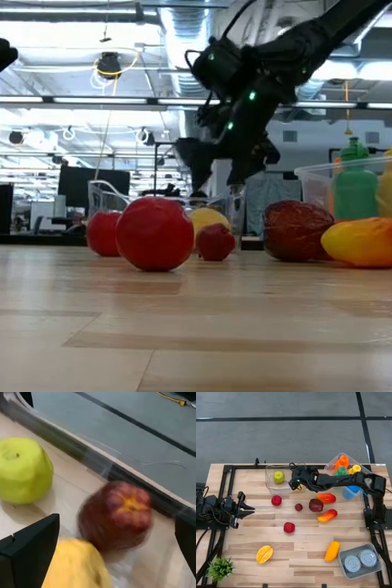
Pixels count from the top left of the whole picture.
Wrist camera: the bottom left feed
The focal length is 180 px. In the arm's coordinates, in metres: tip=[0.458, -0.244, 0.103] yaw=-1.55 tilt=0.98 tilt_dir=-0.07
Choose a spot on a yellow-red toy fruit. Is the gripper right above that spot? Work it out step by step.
Yellow-red toy fruit: pixel (116, 517)
Where the gripper would land: (97, 564)
Offset right in the picture ≈ 0.006 m
Offset up in the picture ≈ 0.019 m
Picture right, in the arm's axes = (cos(yaw), sin(yaw)) = (cos(-1.55), sin(-1.55)) = (0.021, -1.000)
Picture up, in the arm's axes = (-sin(yaw), cos(yaw)) = (1.000, 0.021)
Move = offset right * picture right + offset up * picture up = 0.006 * (0.021, -1.000) + 0.019 * (1.000, 0.021) = (0.019, -0.006) m
New position = tip + move = (0.458, -0.244) + (0.019, -0.006) = (0.477, -0.250) m
Distance to move = sqrt(0.019^2 + (-0.006)^2) = 0.01992 m
Lined up (within 0.02 m)? 0.01992 < 0.02, so yes
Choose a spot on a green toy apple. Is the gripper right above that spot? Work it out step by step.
Green toy apple: pixel (16, 469)
Where the gripper would land: (97, 564)
Offset right in the picture ≈ -0.089 m
Offset up in the picture ≈ 0.069 m
Picture right, in the arm's axes = (cos(yaw), sin(yaw)) = (cos(-1.55), sin(-1.55)) = (0.021, -1.000)
Picture up, in the arm's axes = (-sin(yaw), cos(yaw)) = (1.000, 0.021)
Move = offset right * picture right + offset up * picture up = -0.089 * (0.021, -1.000) + 0.069 * (1.000, 0.021) = (0.067, 0.090) m
New position = tip + move = (0.458, -0.244) + (0.067, 0.090) = (0.525, -0.154) m
Distance to move = sqrt(0.067^2 + 0.090^2) = 0.112 m
Lined up (within 0.02 m)? 0.112 >= 0.02, so no
